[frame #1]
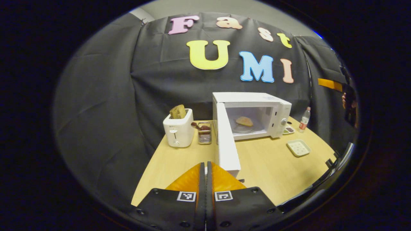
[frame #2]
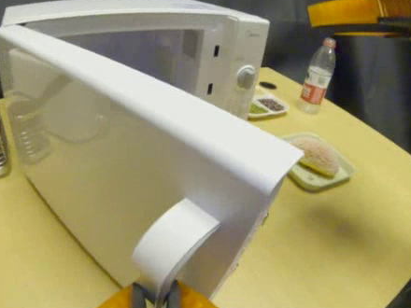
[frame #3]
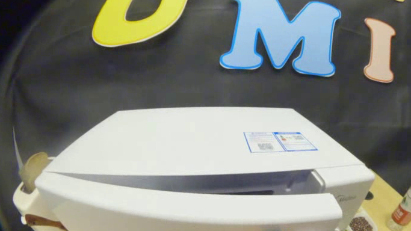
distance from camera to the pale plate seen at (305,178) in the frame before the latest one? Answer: 520 millimetres.
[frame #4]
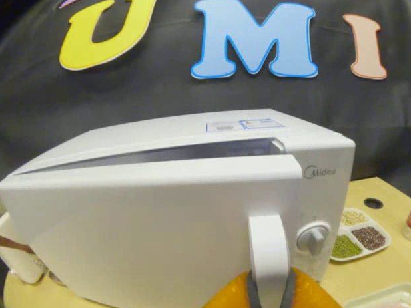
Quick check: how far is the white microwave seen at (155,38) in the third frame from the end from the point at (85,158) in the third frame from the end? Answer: 406 millimetres.
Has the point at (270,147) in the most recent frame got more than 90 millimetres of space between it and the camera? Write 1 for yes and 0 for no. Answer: 1
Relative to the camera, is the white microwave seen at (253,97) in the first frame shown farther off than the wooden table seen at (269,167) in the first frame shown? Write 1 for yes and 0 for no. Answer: 1
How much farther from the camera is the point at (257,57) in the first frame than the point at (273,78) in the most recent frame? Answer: 146 millimetres.
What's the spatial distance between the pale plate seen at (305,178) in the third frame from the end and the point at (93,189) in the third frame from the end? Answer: 407 millimetres.
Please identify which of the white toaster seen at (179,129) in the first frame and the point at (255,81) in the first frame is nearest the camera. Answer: The white toaster seen at (179,129) in the first frame.
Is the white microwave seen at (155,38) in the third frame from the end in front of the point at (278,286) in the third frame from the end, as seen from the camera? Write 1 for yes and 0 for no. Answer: 0
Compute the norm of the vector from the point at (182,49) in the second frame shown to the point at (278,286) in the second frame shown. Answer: 472 millimetres.
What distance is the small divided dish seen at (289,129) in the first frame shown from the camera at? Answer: 605 millimetres.
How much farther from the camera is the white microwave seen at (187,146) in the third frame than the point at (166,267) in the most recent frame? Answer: 67 millimetres.
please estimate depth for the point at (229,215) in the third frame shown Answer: 116 millimetres.
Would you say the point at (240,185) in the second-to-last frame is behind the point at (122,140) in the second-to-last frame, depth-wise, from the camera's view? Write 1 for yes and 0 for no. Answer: 0
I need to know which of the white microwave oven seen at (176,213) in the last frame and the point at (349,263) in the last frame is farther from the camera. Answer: The point at (349,263) in the last frame.
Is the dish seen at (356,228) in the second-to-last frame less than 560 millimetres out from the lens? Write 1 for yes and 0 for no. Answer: 1
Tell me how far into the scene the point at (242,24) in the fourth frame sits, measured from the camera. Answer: 490 millimetres.
